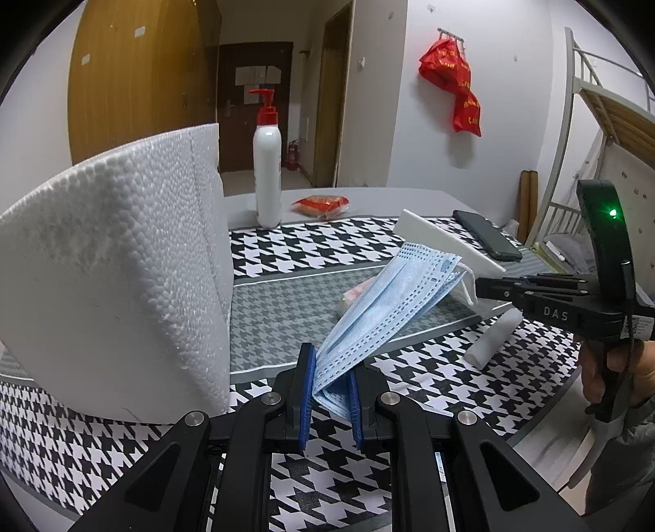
[request] What's the camera's distance to the point at column 311, row 142 in millimetres? Answer in JSON.
[reply] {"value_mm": 2655}
[request] distance from camera to the white foam block at column 119, row 270 in millimetres? Answer in JSON.
[reply] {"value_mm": 59}
[request] From the camera, how far is the blue face mask at column 393, row 295 in millimetres? Answer in JSON.
[reply] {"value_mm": 119}
[request] Answer this for the image: the point at column 189, row 98 closer to the camera than the point at column 396, row 357? Answer in JSON.
[reply] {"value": false}
[request] Now determine: the point at column 351, row 68 or the white roll at column 495, row 336, which is farther from the camera? Answer in JSON.
[reply] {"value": "point at column 351, row 68"}
[request] The white roll at column 495, row 336 is how far from the blue face mask at column 393, row 295 in millimetres? Answer in JSON.
[reply] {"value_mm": 163}
[request] What's the distance from my viewpoint to the point at column 349, row 463 in millimetres? Answer in JSON.
[reply] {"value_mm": 129}
[request] Between the white foam block at column 119, row 270 and the point at column 349, row 463, how far is it in millimetres? Answer in JSON.
[reply] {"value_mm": 157}
